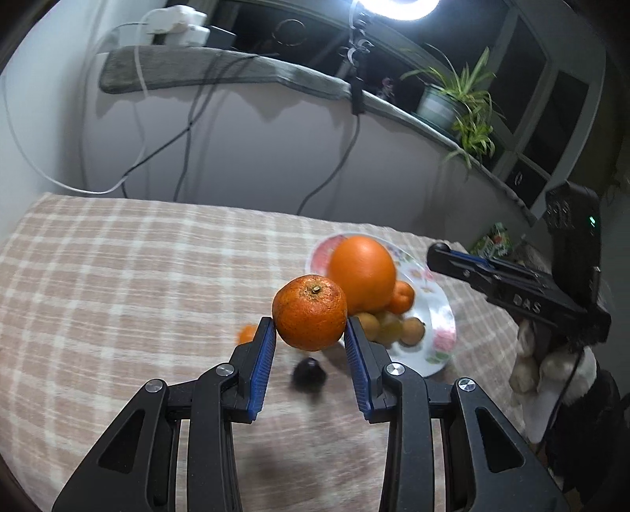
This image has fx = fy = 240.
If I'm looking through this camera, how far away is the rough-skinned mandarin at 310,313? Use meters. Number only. 0.108
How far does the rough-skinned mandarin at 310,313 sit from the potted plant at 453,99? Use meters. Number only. 0.611
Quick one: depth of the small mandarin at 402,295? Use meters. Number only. 0.229
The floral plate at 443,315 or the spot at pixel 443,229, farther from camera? spot at pixel 443,229
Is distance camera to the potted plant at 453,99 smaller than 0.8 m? yes
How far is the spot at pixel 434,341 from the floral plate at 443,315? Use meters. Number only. 0.041
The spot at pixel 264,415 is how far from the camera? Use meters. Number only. 0.142
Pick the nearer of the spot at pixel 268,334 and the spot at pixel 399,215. spot at pixel 268,334
